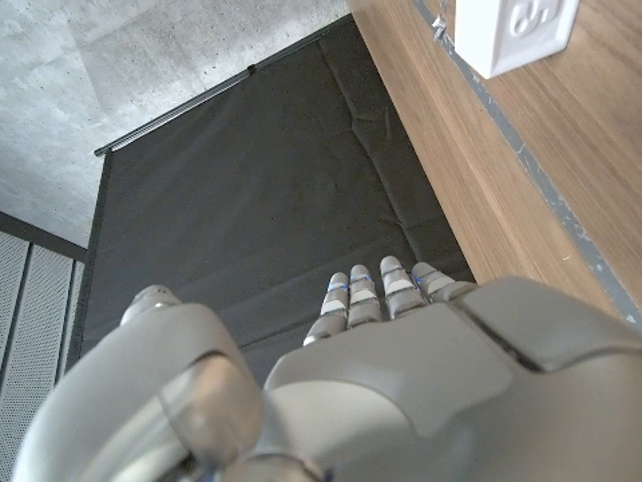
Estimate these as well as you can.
Depth of point x=421, y=19 from the viewer? A rough figure will do. Tell me briefly.
It's about 16 in away.
What's nearer the camera in this picture, the white block or point x=427, y=213? Tell me briefly.
Closer: the white block
